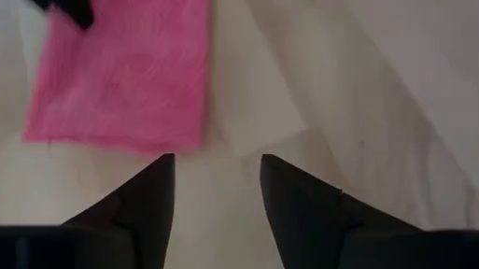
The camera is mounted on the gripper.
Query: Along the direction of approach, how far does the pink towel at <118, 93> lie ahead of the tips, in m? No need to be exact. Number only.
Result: 0.07
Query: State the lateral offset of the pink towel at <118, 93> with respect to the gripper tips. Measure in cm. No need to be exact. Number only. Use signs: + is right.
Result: -6
